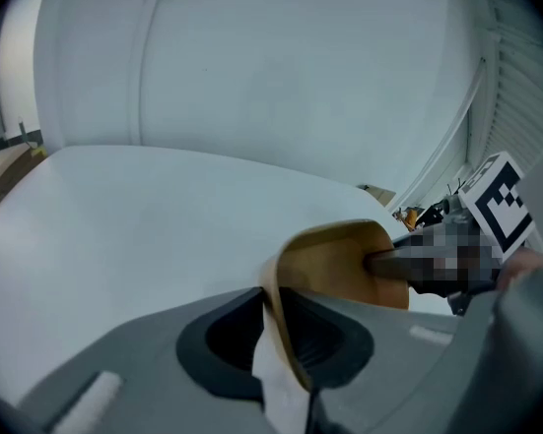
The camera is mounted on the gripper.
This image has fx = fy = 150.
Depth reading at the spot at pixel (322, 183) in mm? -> 456
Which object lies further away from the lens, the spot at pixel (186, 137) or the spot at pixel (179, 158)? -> spot at pixel (186, 137)
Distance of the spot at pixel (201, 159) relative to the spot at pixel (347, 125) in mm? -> 537
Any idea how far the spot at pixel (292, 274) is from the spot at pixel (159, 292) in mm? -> 141
